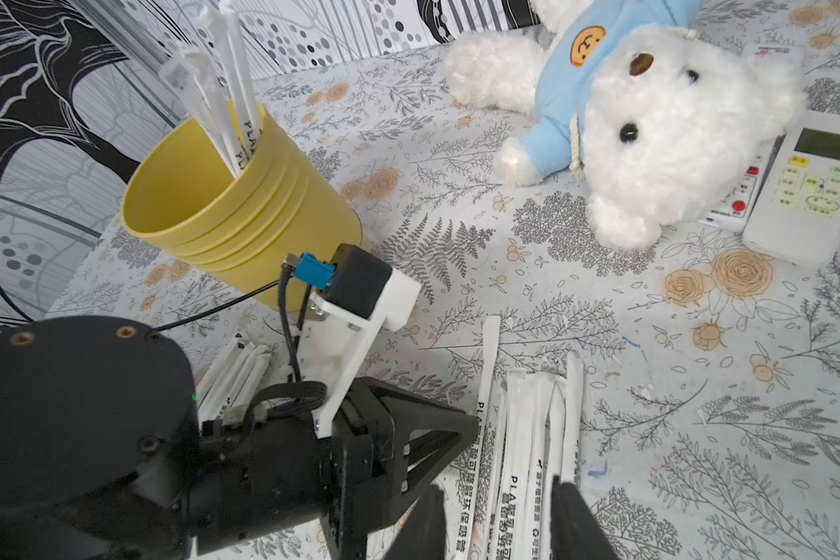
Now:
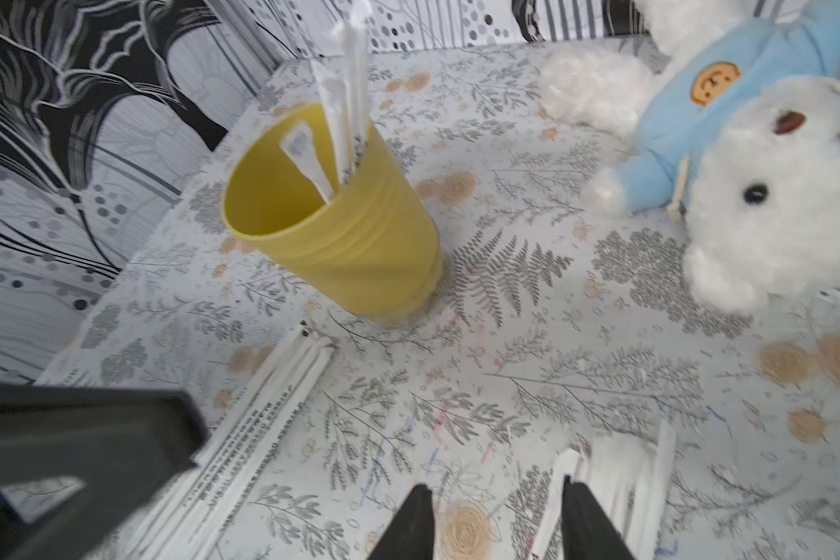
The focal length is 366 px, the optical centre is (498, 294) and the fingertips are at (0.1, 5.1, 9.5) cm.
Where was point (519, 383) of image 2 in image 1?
[454, 351]
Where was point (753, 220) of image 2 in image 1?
[630, 157]
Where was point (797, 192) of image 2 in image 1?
[659, 124]
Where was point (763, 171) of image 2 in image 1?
[628, 110]
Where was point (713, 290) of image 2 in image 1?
[613, 230]
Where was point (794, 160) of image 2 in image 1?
[650, 96]
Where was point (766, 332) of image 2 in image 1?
[667, 263]
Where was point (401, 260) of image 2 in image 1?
[319, 246]
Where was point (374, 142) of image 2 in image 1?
[270, 130]
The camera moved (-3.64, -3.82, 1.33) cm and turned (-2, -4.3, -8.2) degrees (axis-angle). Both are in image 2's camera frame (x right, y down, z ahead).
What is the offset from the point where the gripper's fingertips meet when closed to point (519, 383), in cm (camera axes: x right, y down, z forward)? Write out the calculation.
Match in image 1: (454, 351)
Lens distortion: small
Corrected for the turn = (454, 351) rotated by (2, 4.3, 8.2) degrees = (475, 333)
Parallax in y = 333 - 383 = -50 px
Pixels from centre = 333 - 294 = 39 px
Depth = (focal length × move down - pixels from centre × move ahead) / parallax = (366 × (-3.82) - 39 × 1.33) / (-50) = (-1398.12 - 51.87) / (-50) = -1449.99 / (-50) = 29.0 cm
Right of the camera ≈ 1.7 cm
Down from the camera ≈ 6.6 cm
From the fingertips = (right, down, depth) - fingertips = (1.7, 6.6, 29.0) - (0.1, 5.1, 9.5) = (1.6, 1.5, 19.5) cm
Between the fingers? no
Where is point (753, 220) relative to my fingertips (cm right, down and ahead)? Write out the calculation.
Match in image 1: (630, 157)
Lens distortion: small
Corrected for the turn = (630, 157) rotated by (2, 4.3, 8.2) degrees = (684, 161)
Parallax in x = 684 - 753 = -69 px
Pixels from centre = 684 - 498 = 186 px
Depth = (focal length × move right - pixels from centre × move ahead) / parallax = (366 × (-3.64) - 186 × 1.33) / (-69) = (-1332.24 - 247.38) / (-69) = -1579.62 / (-69) = 22.9 cm
Right of the camera ≈ 16.0 cm
Down from the camera ≈ -4.4 cm
From the fingertips = (right, down, depth) - fingertips = (16.0, -4.4, 22.9) - (0.1, 5.1, 9.5) = (15.9, -9.5, 13.4) cm
Between the fingers? no
